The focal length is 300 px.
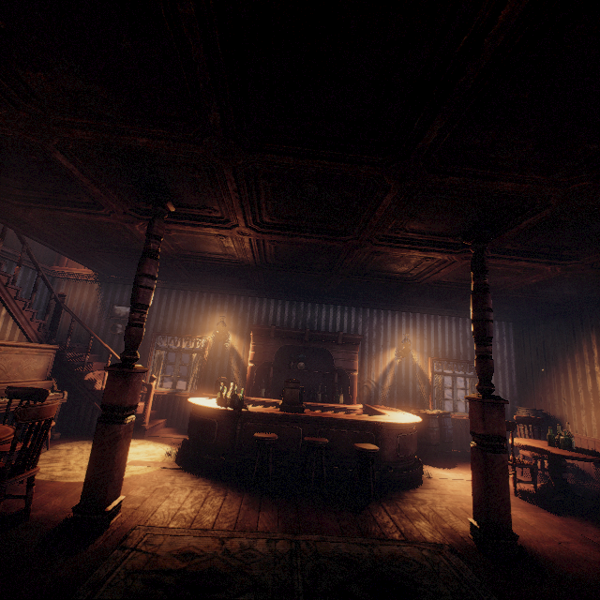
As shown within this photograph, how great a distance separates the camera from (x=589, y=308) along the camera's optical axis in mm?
7035

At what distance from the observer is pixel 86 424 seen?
6.71 m

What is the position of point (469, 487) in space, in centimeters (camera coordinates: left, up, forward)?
(-302, -335, 535)

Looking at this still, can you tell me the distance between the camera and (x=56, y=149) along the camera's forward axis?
3.33 meters

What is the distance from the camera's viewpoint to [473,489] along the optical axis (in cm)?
369

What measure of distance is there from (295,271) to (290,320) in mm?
2388

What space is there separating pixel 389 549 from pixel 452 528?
124 centimetres

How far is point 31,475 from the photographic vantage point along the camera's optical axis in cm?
316

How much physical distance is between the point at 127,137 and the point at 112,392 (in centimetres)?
276

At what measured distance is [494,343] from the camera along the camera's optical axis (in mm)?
9133

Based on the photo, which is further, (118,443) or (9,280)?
(9,280)

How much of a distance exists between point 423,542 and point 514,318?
8090 mm

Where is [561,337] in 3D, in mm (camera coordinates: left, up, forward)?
(-6677, -947, 7672)

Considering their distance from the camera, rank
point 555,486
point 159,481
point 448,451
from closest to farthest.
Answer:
point 159,481
point 555,486
point 448,451

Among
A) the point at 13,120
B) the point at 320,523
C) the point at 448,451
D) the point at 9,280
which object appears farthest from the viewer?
the point at 448,451

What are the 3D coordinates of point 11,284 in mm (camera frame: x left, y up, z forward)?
(5623, 302, 5852)

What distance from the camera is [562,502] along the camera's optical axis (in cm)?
503

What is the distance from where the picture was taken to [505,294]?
7.21m

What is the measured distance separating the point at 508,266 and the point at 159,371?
8.56 meters

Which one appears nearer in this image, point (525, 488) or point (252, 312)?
point (525, 488)

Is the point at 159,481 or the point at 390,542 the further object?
the point at 159,481

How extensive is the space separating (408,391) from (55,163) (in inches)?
353

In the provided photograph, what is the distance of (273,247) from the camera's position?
5.58 metres
